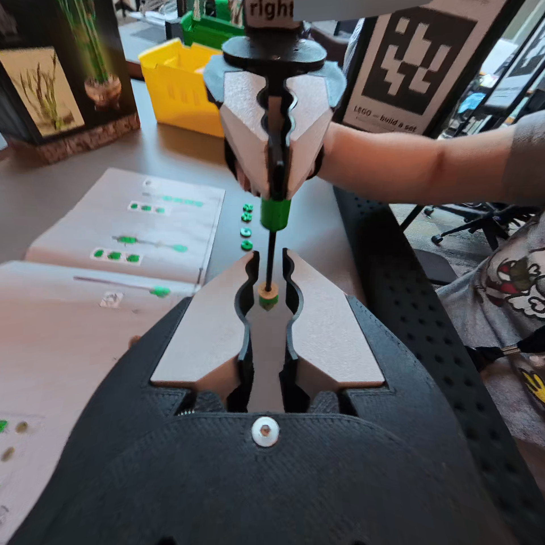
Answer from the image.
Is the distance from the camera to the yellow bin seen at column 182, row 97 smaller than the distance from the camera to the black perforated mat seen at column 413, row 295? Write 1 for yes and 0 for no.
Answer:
0
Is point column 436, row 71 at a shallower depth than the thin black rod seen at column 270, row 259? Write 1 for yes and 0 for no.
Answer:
0
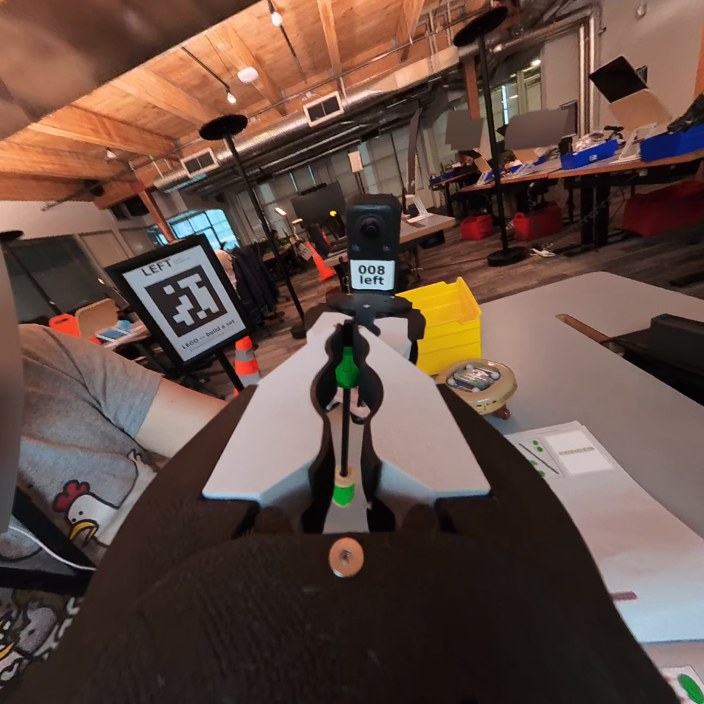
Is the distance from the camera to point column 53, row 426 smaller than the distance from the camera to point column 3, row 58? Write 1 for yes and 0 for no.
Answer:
1
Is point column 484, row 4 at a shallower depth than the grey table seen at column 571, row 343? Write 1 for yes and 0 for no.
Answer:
0
